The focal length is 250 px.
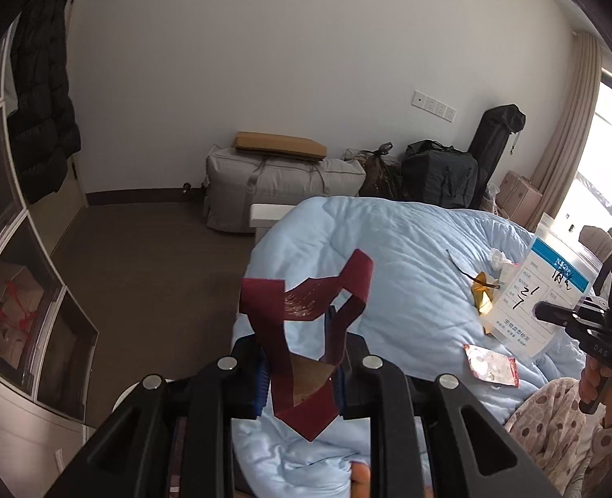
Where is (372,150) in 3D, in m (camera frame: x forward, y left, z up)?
(1.302, -0.376, 0.556)

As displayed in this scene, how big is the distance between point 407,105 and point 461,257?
106.3 cm

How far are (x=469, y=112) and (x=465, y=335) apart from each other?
1.530m

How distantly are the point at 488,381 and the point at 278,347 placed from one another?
0.400 meters

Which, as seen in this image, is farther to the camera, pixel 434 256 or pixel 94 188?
pixel 94 188

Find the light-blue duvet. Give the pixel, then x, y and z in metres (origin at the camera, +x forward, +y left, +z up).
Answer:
[388, 245], at (0.471, -0.161, 0.007)

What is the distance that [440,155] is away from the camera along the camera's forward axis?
1142 millimetres

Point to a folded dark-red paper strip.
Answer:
(306, 309)

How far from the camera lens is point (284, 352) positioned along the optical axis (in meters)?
0.090

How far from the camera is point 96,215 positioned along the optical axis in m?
1.091

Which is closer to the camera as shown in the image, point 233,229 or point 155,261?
point 155,261

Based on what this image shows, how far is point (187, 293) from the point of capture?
2.982 feet

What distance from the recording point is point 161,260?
99.4cm

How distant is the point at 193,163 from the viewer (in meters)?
1.182

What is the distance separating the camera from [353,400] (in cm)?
6.6

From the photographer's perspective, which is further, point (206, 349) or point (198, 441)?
point (206, 349)

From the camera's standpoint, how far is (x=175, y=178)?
1.215 m

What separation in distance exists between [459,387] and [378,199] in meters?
0.621

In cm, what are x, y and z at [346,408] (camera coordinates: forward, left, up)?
(6.5, -1.3, -4.9)
